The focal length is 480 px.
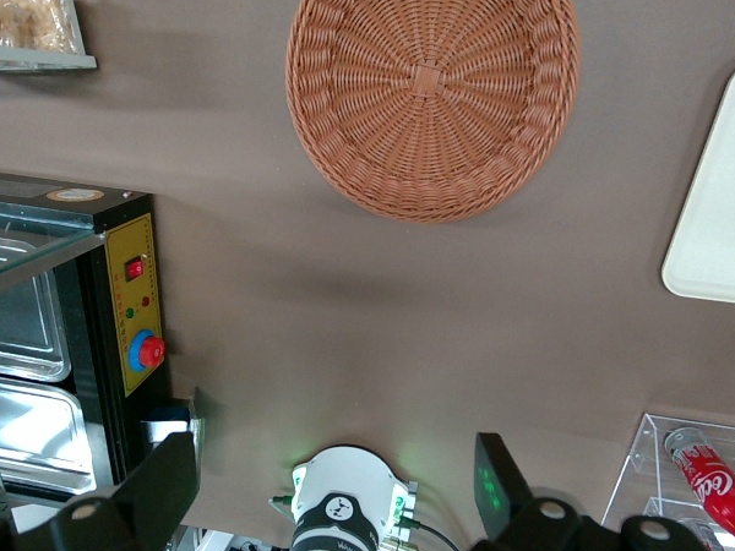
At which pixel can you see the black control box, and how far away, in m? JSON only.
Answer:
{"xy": [132, 306], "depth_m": 0.628}

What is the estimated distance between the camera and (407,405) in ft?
2.307

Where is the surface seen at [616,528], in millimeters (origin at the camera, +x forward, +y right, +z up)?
(723, 390, -396)

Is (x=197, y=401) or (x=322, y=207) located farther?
(x=197, y=401)

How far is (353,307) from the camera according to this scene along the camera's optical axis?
2.151 feet

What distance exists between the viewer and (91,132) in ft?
2.047

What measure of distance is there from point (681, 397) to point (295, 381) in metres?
0.540

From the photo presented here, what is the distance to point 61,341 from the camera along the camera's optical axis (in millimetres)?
580

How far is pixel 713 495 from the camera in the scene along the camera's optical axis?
1.776ft

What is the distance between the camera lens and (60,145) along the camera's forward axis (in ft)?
2.093

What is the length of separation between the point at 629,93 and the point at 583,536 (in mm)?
532

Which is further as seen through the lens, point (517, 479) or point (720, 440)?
point (720, 440)

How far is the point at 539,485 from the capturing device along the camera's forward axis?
72.0 cm

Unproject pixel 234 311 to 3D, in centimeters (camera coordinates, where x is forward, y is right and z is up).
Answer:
(69.0, -19.2, -5.3)

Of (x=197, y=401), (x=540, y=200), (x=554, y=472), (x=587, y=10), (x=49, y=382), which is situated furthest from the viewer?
(x=197, y=401)

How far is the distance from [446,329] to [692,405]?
348mm

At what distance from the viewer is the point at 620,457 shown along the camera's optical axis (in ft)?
2.221

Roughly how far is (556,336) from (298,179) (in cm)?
39.3
